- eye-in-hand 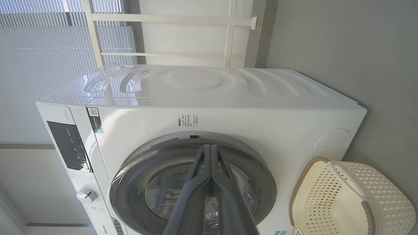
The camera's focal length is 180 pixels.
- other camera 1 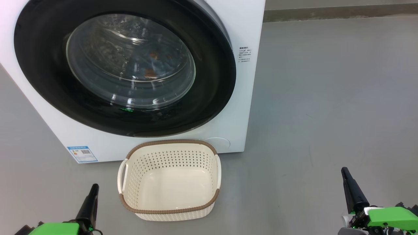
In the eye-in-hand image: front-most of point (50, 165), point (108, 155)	point (108, 155)
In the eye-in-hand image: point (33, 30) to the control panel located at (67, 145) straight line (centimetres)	105.8
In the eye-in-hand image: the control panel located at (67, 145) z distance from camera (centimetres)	42.7
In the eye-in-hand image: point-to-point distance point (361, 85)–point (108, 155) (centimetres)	67.6
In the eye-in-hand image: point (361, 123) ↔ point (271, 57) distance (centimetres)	71.3
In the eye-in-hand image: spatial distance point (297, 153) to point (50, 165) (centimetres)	174.7
